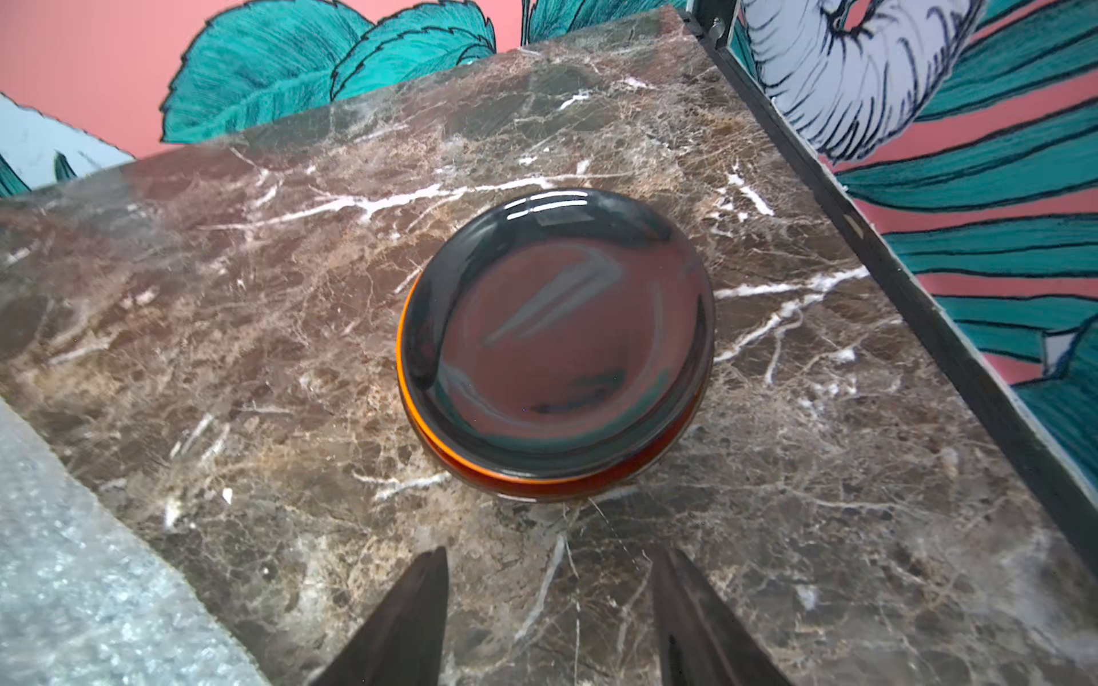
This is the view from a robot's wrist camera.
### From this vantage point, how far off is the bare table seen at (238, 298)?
Approx. 0.262 m.

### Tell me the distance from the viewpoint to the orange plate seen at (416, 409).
Approx. 0.174 m.

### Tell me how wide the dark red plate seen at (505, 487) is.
Approx. 0.144 m.

